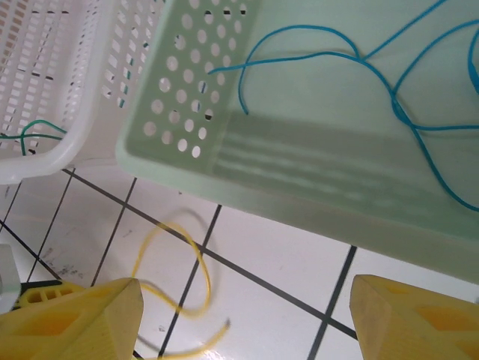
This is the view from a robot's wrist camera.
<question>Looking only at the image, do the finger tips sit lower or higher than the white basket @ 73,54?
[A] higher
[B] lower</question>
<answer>B</answer>
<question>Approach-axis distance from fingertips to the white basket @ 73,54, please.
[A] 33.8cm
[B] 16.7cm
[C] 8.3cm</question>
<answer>A</answer>
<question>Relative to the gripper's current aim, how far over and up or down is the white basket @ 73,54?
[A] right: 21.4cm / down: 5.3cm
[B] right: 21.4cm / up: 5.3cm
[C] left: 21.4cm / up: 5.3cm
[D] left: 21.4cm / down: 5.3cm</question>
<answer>C</answer>
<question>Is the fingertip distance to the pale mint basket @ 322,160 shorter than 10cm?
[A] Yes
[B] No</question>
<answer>B</answer>
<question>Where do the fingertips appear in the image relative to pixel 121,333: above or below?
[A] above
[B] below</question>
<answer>A</answer>
